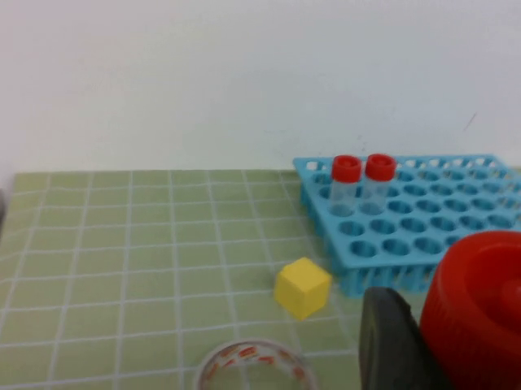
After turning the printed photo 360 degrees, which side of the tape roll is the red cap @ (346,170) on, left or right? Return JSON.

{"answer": "right"}

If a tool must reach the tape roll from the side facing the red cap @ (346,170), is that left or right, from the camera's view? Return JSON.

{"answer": "right"}

